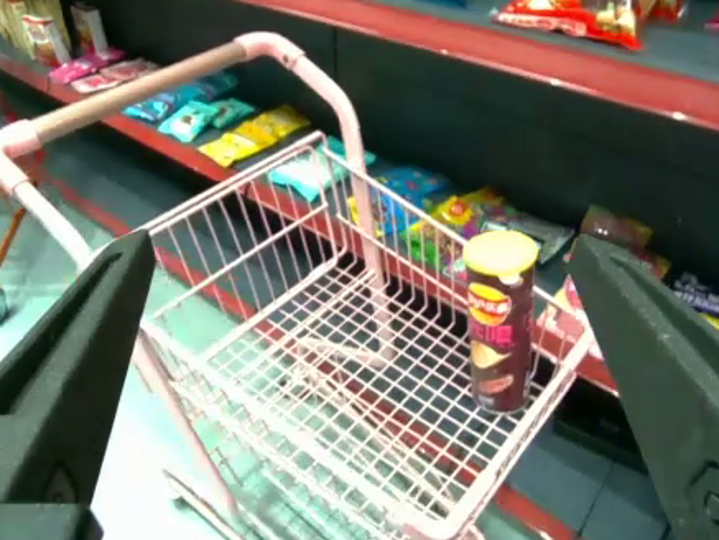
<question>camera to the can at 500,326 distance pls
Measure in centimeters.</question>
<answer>53.6 cm</answer>
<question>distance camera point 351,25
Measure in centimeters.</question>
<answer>76.1 cm</answer>
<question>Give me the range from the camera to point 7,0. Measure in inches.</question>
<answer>60.5 in</answer>
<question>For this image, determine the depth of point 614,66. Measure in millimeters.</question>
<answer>588 mm</answer>
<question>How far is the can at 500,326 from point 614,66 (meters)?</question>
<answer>0.309 m</answer>
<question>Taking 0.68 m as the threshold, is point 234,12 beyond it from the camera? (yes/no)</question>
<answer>yes</answer>
